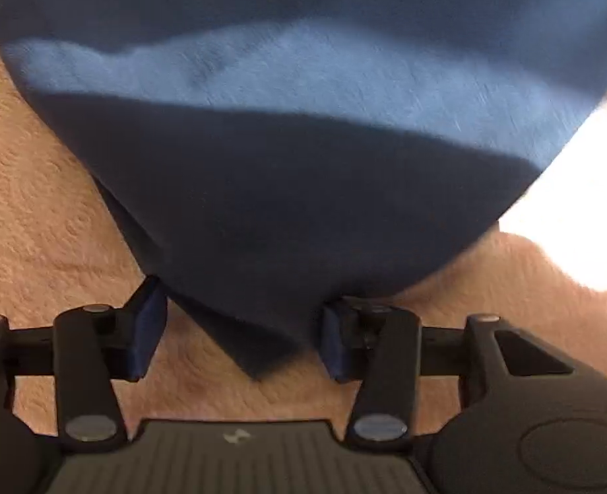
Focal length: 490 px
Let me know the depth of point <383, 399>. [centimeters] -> 7.2 centimeters
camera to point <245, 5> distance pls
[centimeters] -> 19.7 centimeters
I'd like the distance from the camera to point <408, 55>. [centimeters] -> 18.8 centimeters
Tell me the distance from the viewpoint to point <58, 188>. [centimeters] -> 19.2 centimeters
